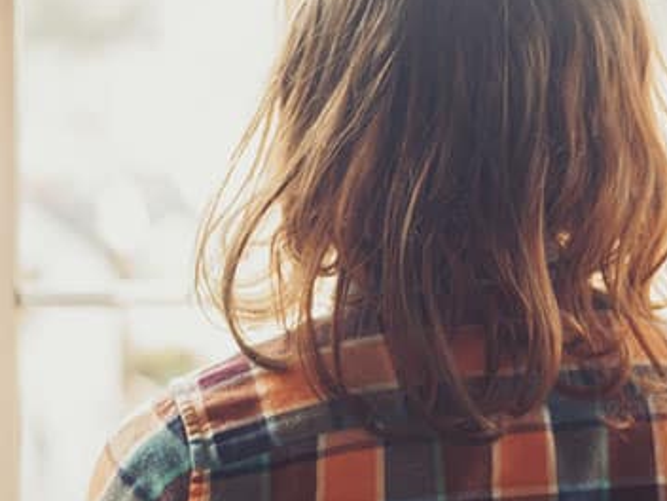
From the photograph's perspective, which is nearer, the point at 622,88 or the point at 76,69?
the point at 622,88

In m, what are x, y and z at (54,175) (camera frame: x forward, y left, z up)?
(1.20, 0.27, 0.07)

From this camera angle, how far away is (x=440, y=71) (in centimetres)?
69

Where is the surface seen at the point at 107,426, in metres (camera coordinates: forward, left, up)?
(1.24, 0.23, -0.18)

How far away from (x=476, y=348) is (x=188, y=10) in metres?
0.62

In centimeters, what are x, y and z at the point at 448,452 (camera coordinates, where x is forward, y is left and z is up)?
(71, -7, -12)

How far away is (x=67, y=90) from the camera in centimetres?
119

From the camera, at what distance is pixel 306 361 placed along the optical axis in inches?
27.6

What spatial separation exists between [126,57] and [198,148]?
113 mm

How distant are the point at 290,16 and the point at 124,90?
0.47 m

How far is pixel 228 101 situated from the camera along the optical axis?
121 centimetres

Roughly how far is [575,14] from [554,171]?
0.10m

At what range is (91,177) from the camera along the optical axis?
120cm

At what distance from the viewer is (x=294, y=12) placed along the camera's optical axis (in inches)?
29.7

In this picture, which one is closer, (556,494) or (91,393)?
(556,494)

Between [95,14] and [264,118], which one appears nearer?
[264,118]

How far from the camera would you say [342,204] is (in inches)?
27.7

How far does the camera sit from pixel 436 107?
2.28 ft

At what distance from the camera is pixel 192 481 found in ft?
2.30

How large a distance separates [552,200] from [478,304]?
0.08m

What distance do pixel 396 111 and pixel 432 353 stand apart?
0.14m
